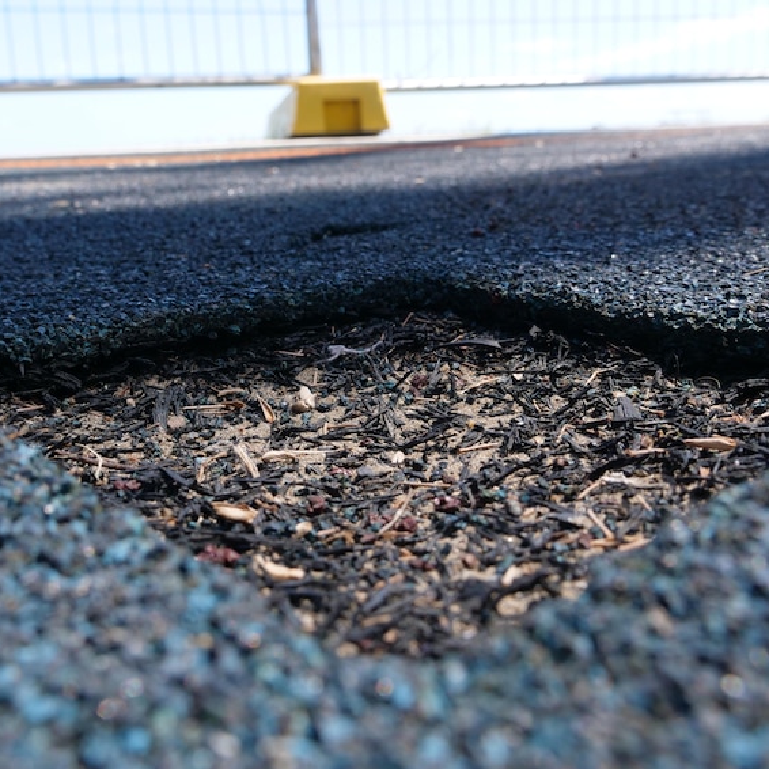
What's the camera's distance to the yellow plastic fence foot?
3.01 meters
